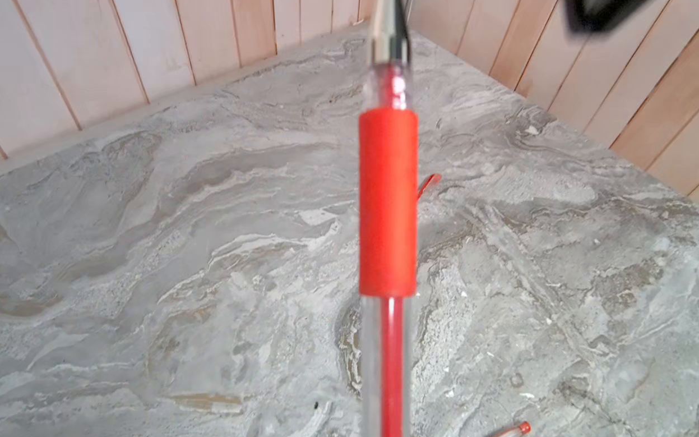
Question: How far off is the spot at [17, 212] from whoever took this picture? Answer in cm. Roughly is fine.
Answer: 34

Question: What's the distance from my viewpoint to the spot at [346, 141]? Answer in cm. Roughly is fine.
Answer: 45

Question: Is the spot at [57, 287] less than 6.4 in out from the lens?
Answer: No

